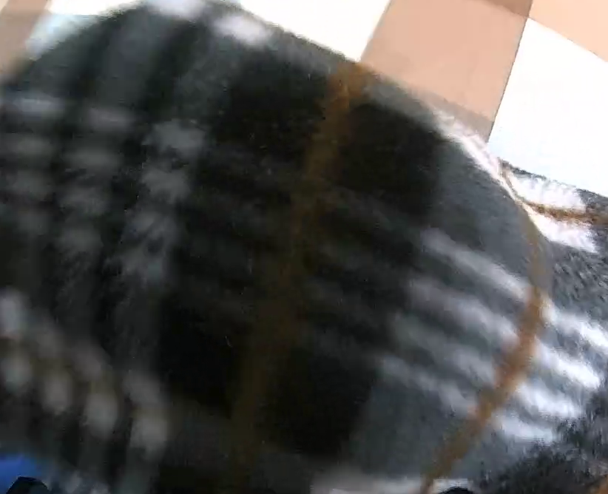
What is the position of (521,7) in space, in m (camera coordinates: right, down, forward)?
(0.093, -0.106, 0.160)

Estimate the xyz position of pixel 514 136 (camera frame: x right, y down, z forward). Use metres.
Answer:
(0.077, -0.044, 0.153)

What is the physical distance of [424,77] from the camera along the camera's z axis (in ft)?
0.53

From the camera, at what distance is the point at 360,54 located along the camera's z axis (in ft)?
0.55

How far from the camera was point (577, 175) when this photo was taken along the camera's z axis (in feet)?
0.48

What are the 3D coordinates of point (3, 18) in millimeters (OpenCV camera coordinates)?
(-173, -155, 214)

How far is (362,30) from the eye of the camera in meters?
0.17

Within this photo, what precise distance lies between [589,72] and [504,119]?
5.1cm

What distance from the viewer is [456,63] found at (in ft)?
0.53

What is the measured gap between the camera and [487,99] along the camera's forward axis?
0.16 meters

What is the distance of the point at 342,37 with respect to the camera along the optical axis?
0.553 feet

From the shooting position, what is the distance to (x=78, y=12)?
0.638 ft

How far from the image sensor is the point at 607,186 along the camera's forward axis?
14.5 cm
